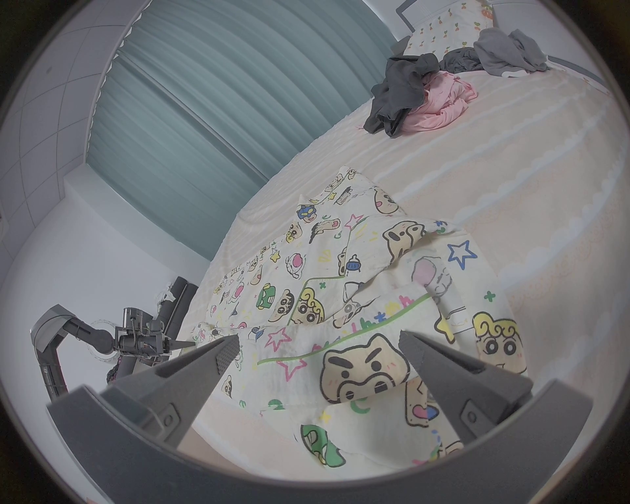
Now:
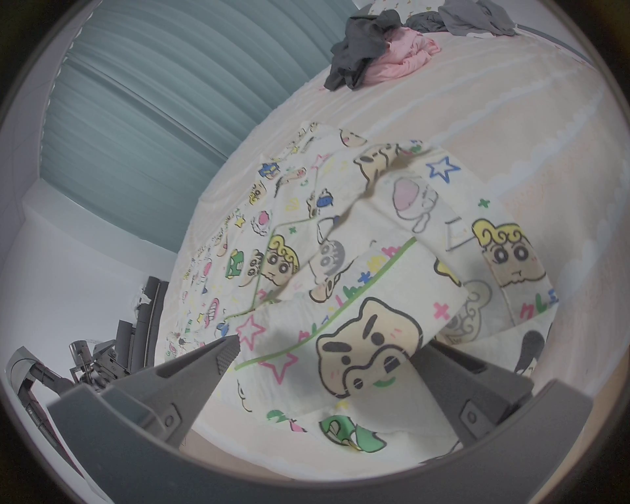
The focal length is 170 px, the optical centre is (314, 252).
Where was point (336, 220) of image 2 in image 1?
[361, 285]
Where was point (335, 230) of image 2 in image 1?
[359, 293]
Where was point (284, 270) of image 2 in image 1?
[311, 319]
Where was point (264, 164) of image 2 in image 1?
[302, 206]
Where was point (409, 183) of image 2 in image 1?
[429, 264]
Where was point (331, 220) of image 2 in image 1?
[356, 284]
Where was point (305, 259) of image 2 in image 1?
[330, 313]
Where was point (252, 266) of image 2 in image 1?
[282, 304]
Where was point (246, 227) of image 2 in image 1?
[280, 264]
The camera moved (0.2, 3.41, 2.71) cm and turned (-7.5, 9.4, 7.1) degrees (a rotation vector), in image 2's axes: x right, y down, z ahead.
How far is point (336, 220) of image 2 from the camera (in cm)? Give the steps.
Same point in image 1: (361, 285)
Lens distortion: small
Corrected for the turn = (361, 285) rotated by (7.5, -9.4, -7.1) degrees = (334, 258)
Shift in y = 258 - 220 = 38 px
Pixels from centre = 258 - 252 = 6 px
Depth = (focal length × move down - pixels from centre × move ahead) / shift = (170 × 3.41 - 6 × 2.71) / 38 = (579.7 - 16.26) / 38 = 563.44 / 38 = 14.8 cm
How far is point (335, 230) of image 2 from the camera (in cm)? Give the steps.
Same point in image 1: (359, 293)
Lens distortion: small
Corrected for the turn = (359, 293) rotated by (7.5, -9.4, -7.1) degrees = (333, 265)
Shift in y = 265 - 230 = 35 px
Pixels from centre = 265 - 252 = 13 px
Depth = (focal length × move down - pixels from centre × move ahead) / shift = (170 × 3.41 - 13 × 2.71) / 35 = (579.7 - 35.23) / 35 = 544.47 / 35 = 15.6 cm
